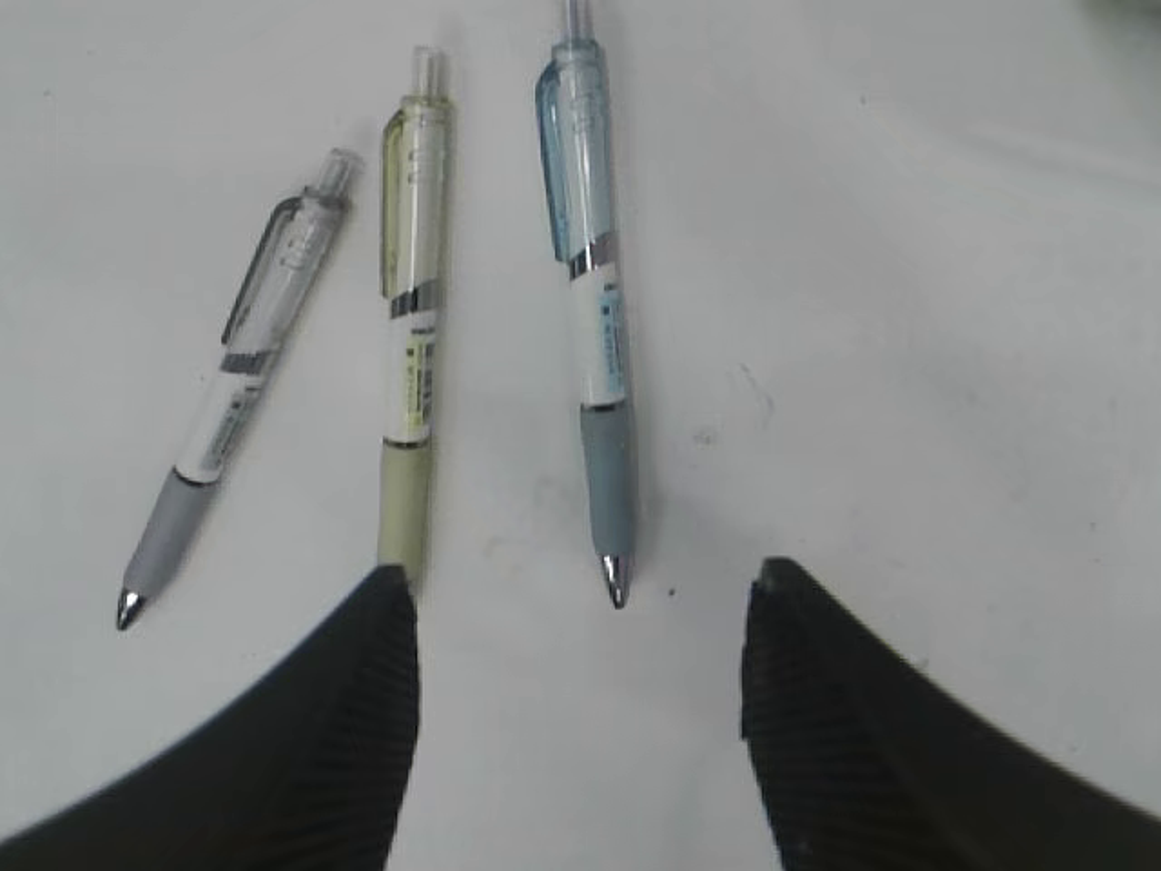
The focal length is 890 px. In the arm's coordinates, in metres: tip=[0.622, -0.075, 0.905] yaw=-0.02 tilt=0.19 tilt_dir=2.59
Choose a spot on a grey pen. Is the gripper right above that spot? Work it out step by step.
Grey pen: at (303, 222)
Spot straight below the gripper: (640, 361)
Offset right in the picture ≈ -0.084 m
Offset up in the picture ≈ 0.034 m
Picture right, in the arm's axes = (cos(yaw), sin(yaw)) = (cos(-0.02), sin(-0.02)) = (1.000, -0.020)
Picture up, in the arm's axes = (-sin(yaw), cos(yaw)) = (0.020, 1.000)
Move = offset right · picture right + offset up · picture up = -0.084 · (1.000, -0.020) + 0.034 · (0.020, 1.000) = (-0.083, 0.036) m
Goal = tip + move = (0.622, -0.075) + (-0.083, 0.036) = (0.539, -0.039) m
Distance to move = √((-0.083)² + 0.036²) = 0.090 m
Lined up (within 0.02 m)? 0.090 ≥ 0.02, so no
